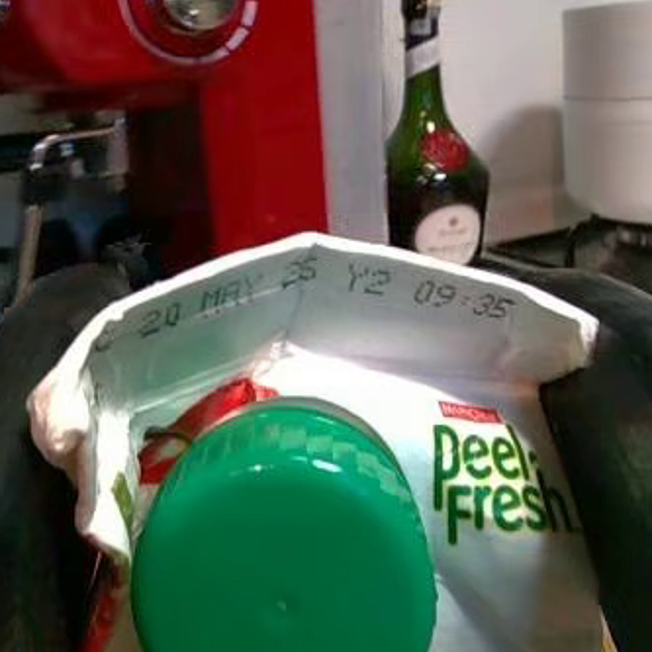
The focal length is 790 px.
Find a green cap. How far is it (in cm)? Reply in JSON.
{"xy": [286, 564], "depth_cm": 6.4}
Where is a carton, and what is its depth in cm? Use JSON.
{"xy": [410, 429], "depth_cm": 8.0}
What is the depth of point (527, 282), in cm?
8.8
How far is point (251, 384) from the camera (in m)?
0.080
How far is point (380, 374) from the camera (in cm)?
8.4
